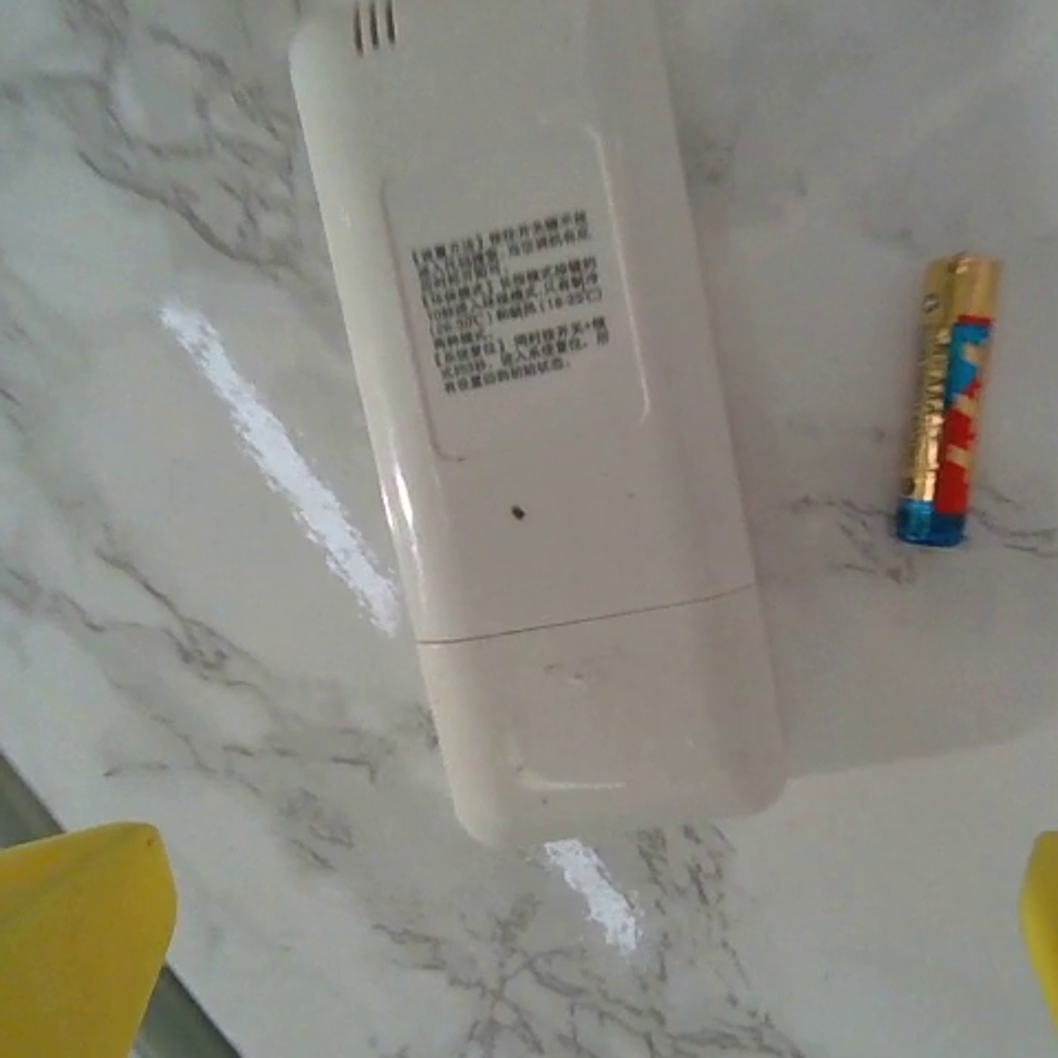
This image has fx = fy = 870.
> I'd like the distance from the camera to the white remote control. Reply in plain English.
From the viewpoint of this photo, the white remote control is 0.121 metres away.
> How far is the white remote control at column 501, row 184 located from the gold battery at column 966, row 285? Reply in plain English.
The vector from the white remote control at column 501, row 184 to the gold battery at column 966, row 285 has a length of 0.068 metres.
